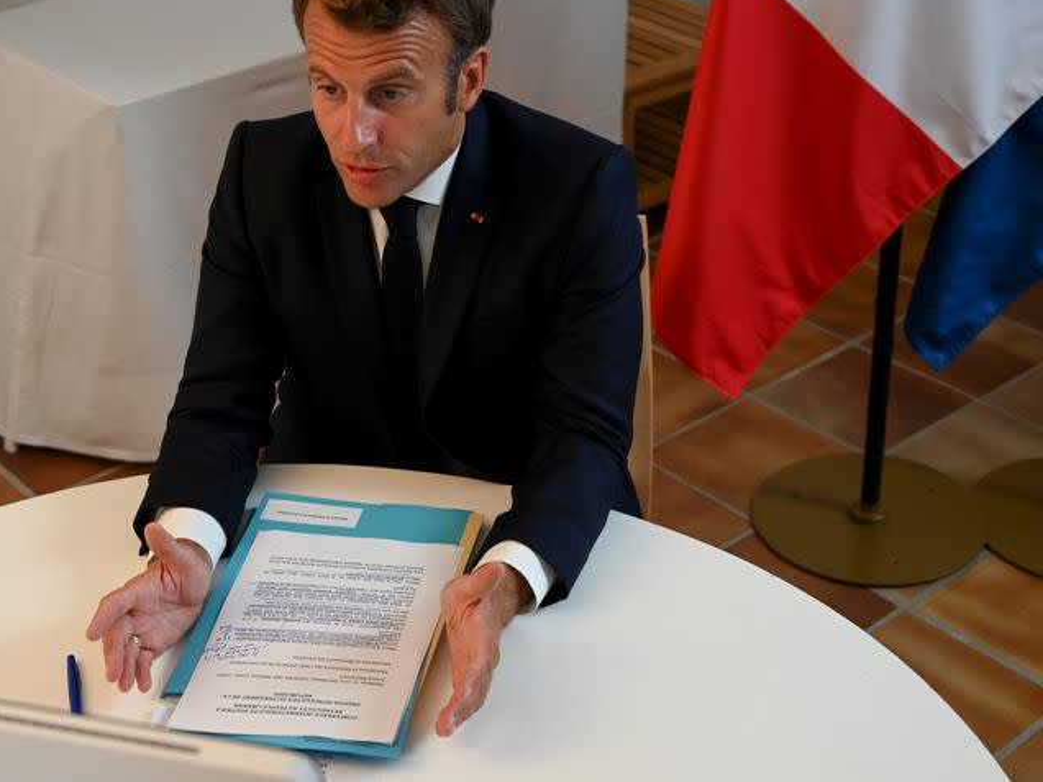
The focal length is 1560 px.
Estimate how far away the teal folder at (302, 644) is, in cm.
142.7
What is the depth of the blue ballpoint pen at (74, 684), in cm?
125.2
